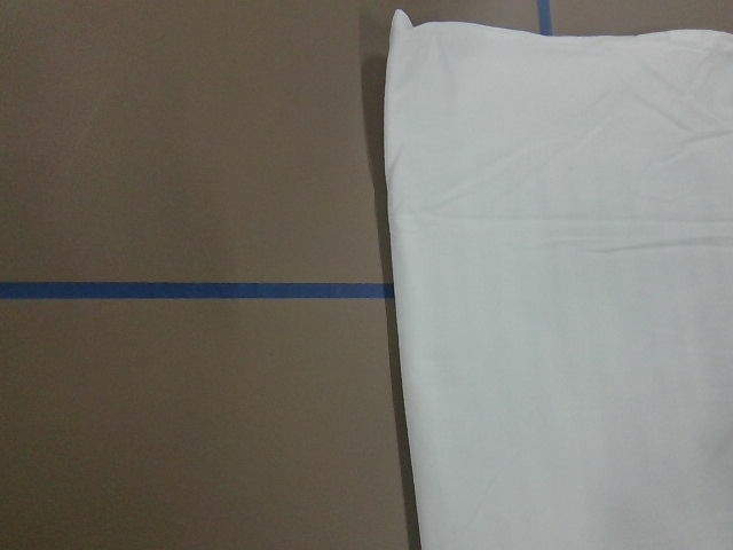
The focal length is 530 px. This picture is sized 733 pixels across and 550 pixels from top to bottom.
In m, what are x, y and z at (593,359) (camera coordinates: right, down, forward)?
(0.156, 0.056, 0.366)

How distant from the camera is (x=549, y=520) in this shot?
1.125ft

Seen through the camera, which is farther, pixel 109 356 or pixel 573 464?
pixel 573 464

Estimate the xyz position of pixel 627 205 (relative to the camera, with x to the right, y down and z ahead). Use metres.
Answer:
(0.191, -0.053, 0.392)

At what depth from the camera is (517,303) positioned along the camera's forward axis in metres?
0.365

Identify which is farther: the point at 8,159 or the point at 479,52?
the point at 479,52

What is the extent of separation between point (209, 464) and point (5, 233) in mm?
186

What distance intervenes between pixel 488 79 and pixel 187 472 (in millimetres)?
335

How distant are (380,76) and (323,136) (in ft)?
0.207

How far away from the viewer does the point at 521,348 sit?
0.360 meters

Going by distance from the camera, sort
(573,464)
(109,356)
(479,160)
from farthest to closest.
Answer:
(479,160), (573,464), (109,356)

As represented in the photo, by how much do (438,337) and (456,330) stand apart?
1.4 cm

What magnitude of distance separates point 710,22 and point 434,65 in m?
0.248

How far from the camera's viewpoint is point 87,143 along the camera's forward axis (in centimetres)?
33.6

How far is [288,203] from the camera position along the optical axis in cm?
35.1

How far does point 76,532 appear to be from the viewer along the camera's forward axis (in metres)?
0.299

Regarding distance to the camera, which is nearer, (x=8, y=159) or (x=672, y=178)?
(x=8, y=159)

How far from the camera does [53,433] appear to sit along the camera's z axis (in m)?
0.306

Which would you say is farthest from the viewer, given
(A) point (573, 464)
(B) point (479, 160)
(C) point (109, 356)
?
(B) point (479, 160)

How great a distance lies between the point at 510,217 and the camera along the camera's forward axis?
37.5 cm

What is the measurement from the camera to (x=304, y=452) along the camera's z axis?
0.327 meters

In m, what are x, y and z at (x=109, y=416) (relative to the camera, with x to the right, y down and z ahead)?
(-0.151, 0.081, 0.312)

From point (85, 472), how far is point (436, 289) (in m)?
0.239
